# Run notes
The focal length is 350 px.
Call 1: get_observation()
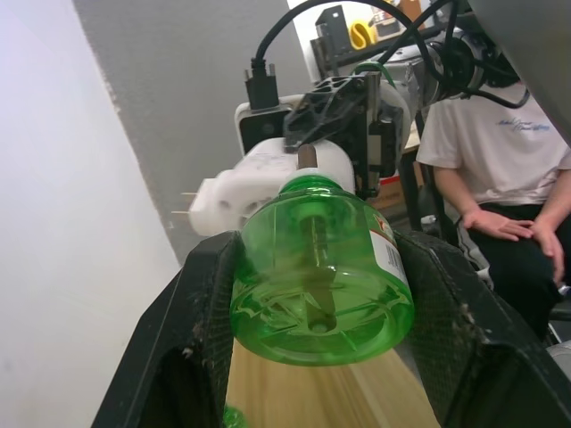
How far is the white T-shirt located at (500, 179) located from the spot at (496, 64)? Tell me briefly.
Approximately 77.4 centimetres.
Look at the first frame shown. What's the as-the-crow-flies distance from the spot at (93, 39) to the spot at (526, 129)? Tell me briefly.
Close to 102.6 centimetres.
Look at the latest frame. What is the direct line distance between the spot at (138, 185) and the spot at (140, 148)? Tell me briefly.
7.3 centimetres or so.
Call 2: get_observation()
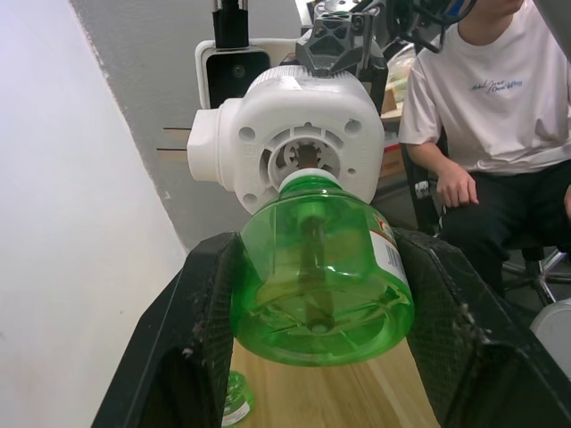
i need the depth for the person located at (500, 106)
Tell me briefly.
The camera is 91.8 centimetres from the person located at (500, 106).
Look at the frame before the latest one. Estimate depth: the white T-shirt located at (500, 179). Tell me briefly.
Around 95.8 centimetres.
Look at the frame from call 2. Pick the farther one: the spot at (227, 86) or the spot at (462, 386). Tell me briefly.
The spot at (227, 86), by depth.
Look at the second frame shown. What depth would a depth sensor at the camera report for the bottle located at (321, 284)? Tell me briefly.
7.4 centimetres from the camera.
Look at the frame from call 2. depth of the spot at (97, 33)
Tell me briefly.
That's 61.4 centimetres.
